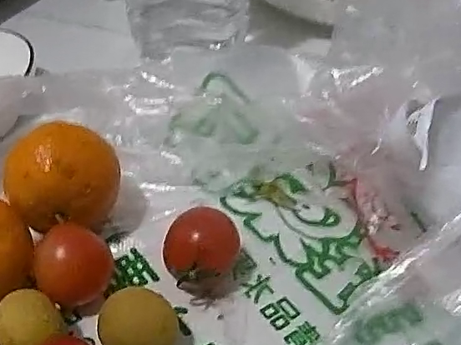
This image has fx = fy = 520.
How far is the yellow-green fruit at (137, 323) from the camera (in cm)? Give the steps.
Actual span: about 2.4 cm
Edge pixels: (96, 328), (177, 320)
Span in the image = sqrt((177 - 96)^2 + (328 - 320)^2) = 81 px
Depth = focal length * actual span / span in the image = 520 * 2.4 / 81 = 15.4 cm
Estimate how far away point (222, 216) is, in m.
0.172
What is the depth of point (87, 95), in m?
0.207
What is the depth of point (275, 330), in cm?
16.6
